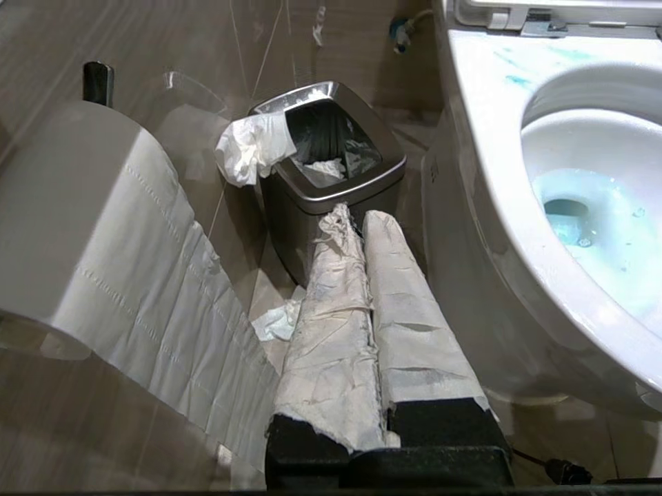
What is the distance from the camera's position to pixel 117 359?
21.8 cm

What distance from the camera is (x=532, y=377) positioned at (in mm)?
736

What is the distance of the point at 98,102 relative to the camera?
22.4 centimetres

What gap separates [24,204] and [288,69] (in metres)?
0.942

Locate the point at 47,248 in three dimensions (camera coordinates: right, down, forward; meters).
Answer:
(-0.119, 0.000, 0.183)

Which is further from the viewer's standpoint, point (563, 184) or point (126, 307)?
point (563, 184)

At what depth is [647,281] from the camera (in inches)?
22.23

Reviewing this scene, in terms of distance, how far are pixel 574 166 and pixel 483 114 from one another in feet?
0.775

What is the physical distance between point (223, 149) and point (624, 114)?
0.551 meters

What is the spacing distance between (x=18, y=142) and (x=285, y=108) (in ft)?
1.660

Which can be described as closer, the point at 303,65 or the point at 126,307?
the point at 126,307

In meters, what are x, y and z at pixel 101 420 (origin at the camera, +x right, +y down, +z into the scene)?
(-0.202, 0.152, 0.384)

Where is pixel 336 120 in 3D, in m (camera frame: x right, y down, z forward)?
(0.008, -0.217, 0.762)

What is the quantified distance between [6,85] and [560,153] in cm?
65.6

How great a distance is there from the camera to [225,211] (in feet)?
2.228

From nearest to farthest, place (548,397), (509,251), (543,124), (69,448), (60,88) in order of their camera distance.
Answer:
(60,88) < (69,448) < (509,251) < (543,124) < (548,397)

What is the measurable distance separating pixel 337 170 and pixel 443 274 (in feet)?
0.982

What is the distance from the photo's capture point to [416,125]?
123.6cm

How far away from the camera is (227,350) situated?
37.9 cm

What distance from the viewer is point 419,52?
3.539ft

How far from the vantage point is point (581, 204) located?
2.257 feet

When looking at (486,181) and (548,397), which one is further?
(548,397)

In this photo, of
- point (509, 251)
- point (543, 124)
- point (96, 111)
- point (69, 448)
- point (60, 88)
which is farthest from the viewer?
point (543, 124)
